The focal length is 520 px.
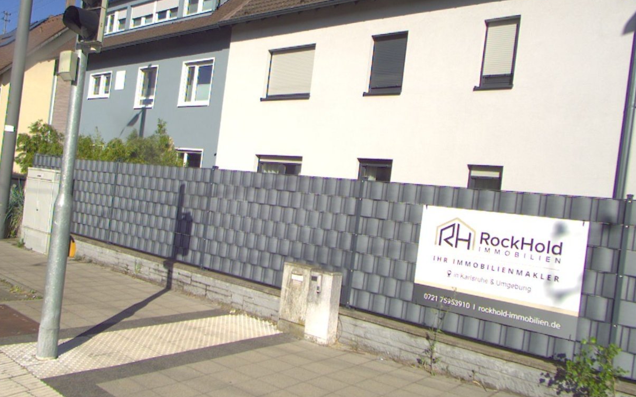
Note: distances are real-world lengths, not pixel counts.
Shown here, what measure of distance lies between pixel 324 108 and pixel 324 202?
7.56m

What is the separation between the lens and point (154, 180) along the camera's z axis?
27.2 ft

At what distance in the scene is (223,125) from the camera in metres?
15.7

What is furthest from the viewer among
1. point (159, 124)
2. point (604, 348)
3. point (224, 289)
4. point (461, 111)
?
point (159, 124)

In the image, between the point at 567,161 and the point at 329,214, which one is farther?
the point at 567,161

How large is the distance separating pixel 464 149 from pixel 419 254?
631 centimetres

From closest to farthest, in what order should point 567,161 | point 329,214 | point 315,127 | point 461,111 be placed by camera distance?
point 329,214 → point 567,161 → point 461,111 → point 315,127

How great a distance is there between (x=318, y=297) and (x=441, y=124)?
6.90 metres

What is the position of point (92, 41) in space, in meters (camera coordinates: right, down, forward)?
(-1.85, -1.25, 4.10)

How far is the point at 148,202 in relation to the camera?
8.36m

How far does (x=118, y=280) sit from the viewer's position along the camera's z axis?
805cm

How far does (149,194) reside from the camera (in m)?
8.36

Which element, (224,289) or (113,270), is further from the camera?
(113,270)

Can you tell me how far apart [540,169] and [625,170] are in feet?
4.44

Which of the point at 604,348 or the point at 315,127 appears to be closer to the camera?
the point at 604,348

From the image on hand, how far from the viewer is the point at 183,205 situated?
7818 millimetres

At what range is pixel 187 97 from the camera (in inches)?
692

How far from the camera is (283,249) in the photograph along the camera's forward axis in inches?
260

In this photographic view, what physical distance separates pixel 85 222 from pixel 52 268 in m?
1.38

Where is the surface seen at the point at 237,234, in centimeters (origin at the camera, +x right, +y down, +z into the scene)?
(-113, 48, 716)

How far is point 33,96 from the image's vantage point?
27549 mm

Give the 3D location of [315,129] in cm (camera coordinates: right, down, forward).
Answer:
(-8, -173, 1367)

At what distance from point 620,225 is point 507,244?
0.91 meters
